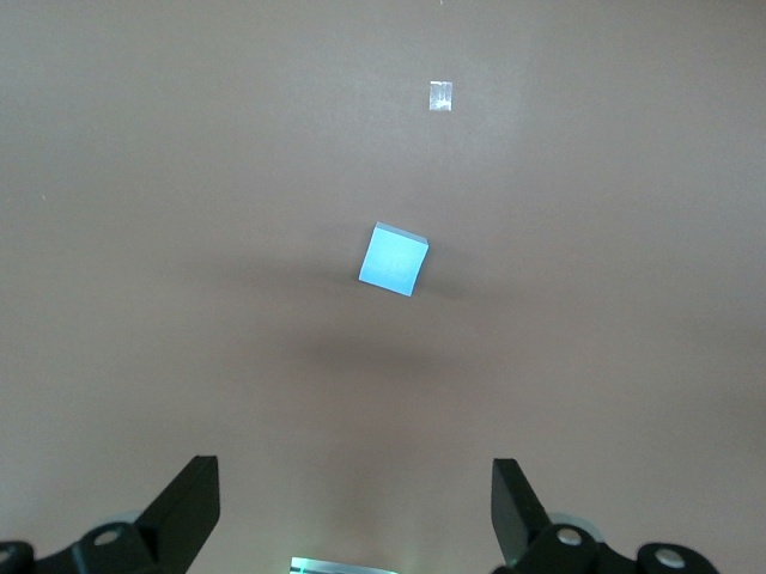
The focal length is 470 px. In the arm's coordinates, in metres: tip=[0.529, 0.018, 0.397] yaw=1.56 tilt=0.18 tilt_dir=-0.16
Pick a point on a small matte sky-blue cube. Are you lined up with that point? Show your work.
Small matte sky-blue cube: pixel (395, 256)
Spot straight below the gripper: (385, 262)
Gap right in the image: about 0.012 m
Gap up in the image: about 0.006 m
Image right, in the arm's axes = (cos(yaw), sin(yaw)) = (cos(1.56), sin(1.56)) = (0.011, 1.000)
Image up, in the arm's axes = (-sin(yaw), cos(yaw)) = (-1.000, 0.011)
Move = gap right * image right + gap up * image up = 0.012 * (0.011, 1.000) + 0.006 * (-1.000, 0.011) = (-0.006, 0.012) m
Goal = tip + move = (0.529, 0.018) + (-0.006, 0.012) = (0.523, 0.030) m
Distance to move = sqrt((-0.006)^2 + 0.012^2) = 0.013 m
Lined up (within 0.02 m)? 0.013 < 0.02, so yes
